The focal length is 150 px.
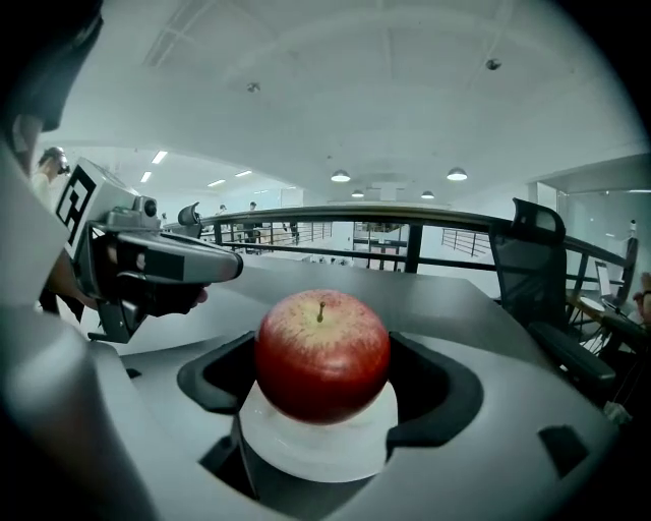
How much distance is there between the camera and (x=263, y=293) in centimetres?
41.5

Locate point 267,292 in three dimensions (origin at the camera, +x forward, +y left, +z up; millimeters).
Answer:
(423, 167, -101)

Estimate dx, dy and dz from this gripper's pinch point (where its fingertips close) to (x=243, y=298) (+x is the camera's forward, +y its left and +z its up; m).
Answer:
(0.270, 0.210, -0.057)

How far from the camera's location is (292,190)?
18.403 ft

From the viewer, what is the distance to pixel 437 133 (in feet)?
8.800

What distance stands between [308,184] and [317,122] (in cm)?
249.0

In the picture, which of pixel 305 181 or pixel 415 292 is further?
pixel 305 181

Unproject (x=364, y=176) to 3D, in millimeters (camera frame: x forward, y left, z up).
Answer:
(5291, -1488, 3047)

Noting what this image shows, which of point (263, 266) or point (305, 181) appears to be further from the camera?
point (305, 181)

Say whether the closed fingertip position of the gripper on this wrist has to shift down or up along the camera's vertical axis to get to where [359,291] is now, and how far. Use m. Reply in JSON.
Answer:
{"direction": "down", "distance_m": 0.047}

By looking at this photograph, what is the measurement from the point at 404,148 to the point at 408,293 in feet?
16.300

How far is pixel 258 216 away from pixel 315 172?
526.3cm

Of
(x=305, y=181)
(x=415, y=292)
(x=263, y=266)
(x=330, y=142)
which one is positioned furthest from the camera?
(x=305, y=181)

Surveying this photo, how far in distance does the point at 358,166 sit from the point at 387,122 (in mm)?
2033

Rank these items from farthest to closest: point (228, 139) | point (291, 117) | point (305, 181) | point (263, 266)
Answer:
point (305, 181) > point (291, 117) > point (228, 139) > point (263, 266)

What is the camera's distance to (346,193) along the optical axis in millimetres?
6545

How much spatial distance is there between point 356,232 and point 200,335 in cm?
715.7

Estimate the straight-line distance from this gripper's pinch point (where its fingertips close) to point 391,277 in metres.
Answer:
0.516

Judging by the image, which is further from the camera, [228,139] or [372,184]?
[372,184]

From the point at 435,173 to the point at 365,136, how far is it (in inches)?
113.18

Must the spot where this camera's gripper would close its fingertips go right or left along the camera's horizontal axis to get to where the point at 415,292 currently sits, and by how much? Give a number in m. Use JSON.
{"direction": "right", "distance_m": 0.285}

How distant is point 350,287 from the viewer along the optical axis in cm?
46.9

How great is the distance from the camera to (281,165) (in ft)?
12.788

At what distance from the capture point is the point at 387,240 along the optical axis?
7002 mm

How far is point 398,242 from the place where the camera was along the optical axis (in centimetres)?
687.3

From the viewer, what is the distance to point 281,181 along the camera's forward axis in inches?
173.37

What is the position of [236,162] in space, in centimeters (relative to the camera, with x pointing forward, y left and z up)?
(274.4, 191.0, 206.1)
